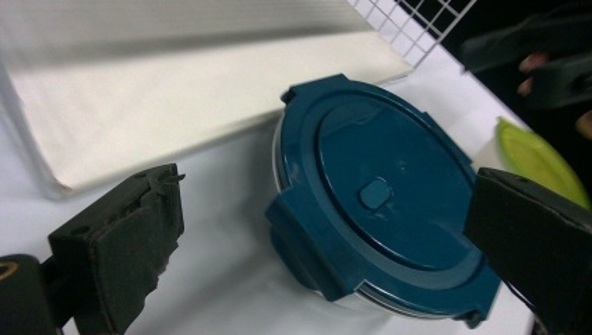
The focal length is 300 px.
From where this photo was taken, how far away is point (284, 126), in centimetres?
15.3cm.
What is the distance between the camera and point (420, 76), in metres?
0.422m.
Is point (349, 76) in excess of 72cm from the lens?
No.
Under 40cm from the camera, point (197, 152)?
Yes.
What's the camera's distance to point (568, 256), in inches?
2.4in.
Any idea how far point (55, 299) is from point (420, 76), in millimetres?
454mm.
